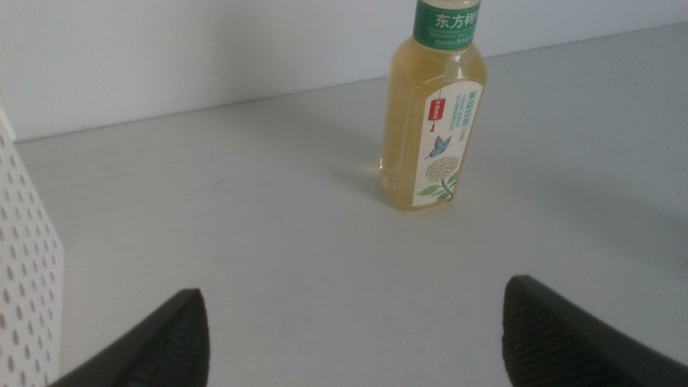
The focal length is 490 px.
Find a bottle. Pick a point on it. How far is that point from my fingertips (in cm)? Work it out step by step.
Where the fingertips would meet: at (359, 320), depth ≈ 11.9 cm
Bottle: at (438, 75), depth ≈ 32.6 cm
Forward = object depth − fingertip depth = 32.6 − 11.9 = 20.7 cm
Right of the fingertips ≈ 5.9 cm
Down from the fingertips ≈ -11.0 cm
Total distance = √(forward² + right² + down²) = √(20.7² + 5.9² + (-11.0)²) = 24.2 cm
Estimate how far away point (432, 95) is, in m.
0.331
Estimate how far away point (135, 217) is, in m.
0.411
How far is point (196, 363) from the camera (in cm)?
11.0
